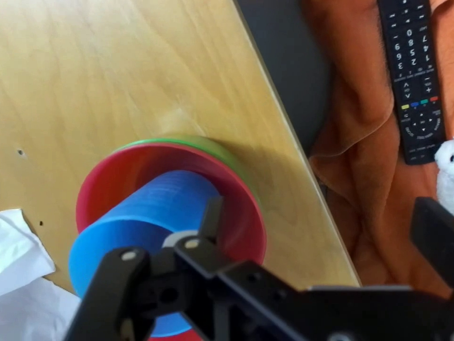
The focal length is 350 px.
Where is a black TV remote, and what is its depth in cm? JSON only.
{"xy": [415, 141], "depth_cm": 41.1}
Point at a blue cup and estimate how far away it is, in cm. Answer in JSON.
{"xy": [161, 211], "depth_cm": 17.1}
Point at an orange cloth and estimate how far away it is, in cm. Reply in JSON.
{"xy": [375, 185], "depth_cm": 43.2}
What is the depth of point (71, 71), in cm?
23.8
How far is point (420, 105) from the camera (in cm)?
39.7
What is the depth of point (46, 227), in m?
0.291
